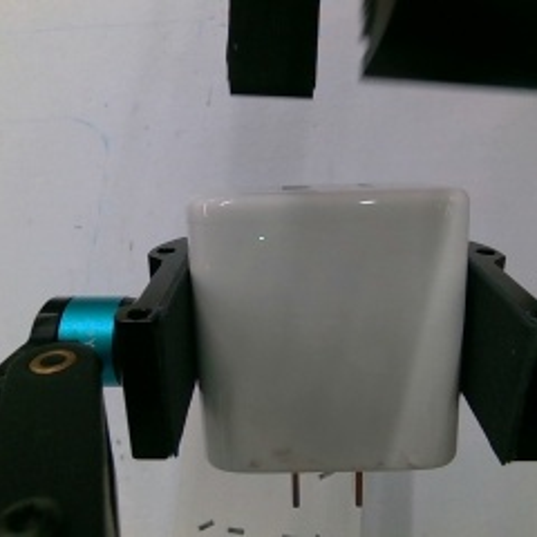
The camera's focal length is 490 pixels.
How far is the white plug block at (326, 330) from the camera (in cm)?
7.8
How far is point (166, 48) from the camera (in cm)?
32.3
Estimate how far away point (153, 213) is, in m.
0.30
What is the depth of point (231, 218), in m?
0.07
